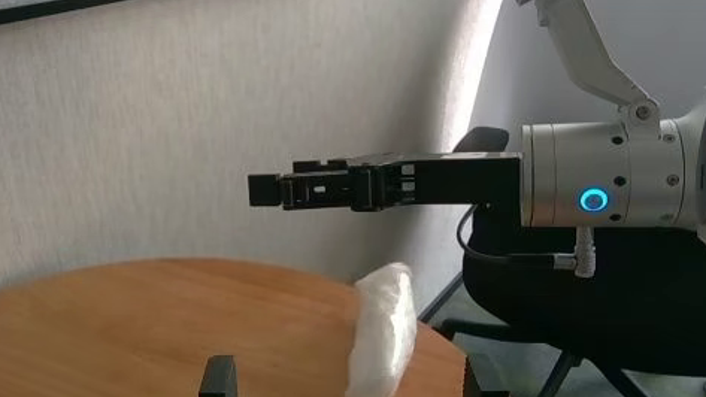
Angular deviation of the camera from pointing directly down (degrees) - 59 degrees
